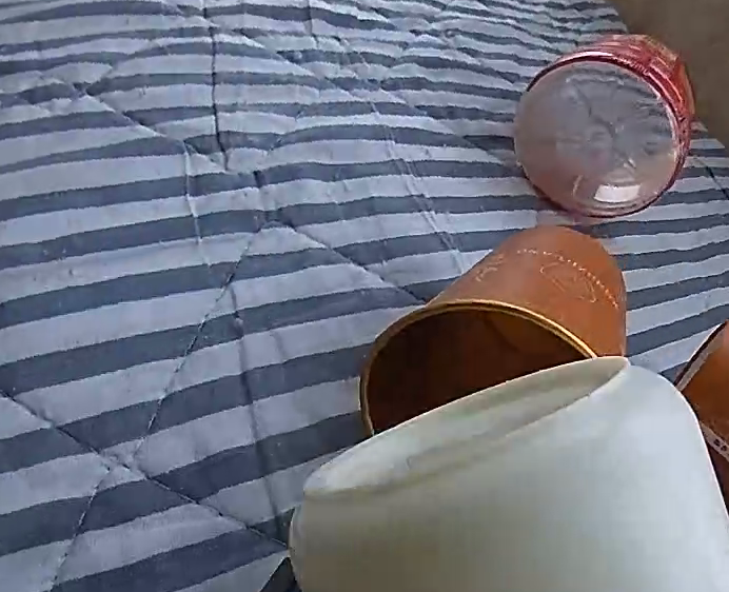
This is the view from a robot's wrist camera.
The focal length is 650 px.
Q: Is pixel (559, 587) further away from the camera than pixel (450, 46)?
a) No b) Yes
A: a
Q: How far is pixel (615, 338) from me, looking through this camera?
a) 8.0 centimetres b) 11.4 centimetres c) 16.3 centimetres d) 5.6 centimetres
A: c
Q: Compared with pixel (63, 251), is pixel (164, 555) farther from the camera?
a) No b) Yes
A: a
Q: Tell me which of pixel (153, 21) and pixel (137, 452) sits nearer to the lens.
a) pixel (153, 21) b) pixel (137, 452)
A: b
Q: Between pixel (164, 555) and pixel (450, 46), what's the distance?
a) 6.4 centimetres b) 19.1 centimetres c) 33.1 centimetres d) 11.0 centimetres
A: c
